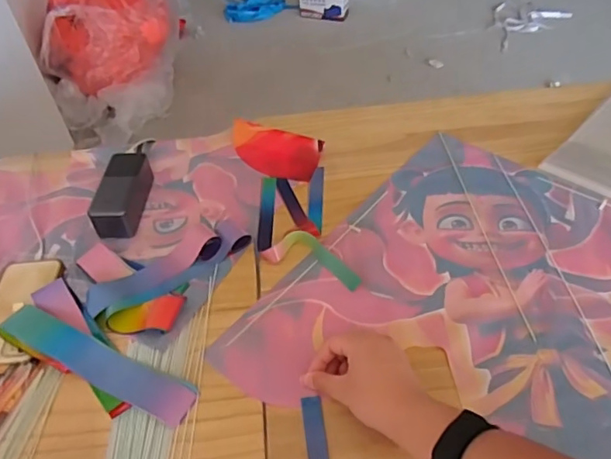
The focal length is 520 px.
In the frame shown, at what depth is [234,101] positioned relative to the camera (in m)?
1.816

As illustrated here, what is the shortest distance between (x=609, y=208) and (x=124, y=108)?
149.1 centimetres

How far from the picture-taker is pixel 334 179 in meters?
0.785

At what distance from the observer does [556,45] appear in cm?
189.2

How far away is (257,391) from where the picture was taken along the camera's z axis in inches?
21.68

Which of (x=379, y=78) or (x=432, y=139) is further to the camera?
(x=379, y=78)

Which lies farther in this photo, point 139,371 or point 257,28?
point 257,28

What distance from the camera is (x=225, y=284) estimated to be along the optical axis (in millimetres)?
643

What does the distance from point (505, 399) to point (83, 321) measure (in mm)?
474

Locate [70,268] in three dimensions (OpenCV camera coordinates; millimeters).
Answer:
(-308, 51, 674)

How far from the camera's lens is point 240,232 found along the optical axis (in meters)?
0.684

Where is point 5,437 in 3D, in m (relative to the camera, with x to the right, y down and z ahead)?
(-0.305, 0.211, 0.523)

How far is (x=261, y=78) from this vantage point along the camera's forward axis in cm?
189.0

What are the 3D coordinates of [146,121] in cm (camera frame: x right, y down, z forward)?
(-52.6, -35.9, 171.1)

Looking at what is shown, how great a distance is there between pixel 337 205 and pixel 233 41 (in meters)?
1.532

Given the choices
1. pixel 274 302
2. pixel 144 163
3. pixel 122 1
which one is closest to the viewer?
pixel 274 302

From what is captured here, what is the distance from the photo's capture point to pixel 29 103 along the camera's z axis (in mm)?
1440

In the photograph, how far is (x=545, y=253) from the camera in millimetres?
657

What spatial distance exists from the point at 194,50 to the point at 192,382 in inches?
67.71

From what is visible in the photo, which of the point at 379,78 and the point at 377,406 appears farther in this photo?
the point at 379,78

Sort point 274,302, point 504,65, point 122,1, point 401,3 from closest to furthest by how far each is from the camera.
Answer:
point 274,302 → point 122,1 → point 504,65 → point 401,3

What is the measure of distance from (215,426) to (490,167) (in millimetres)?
531

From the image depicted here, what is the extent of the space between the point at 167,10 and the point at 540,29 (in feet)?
4.501
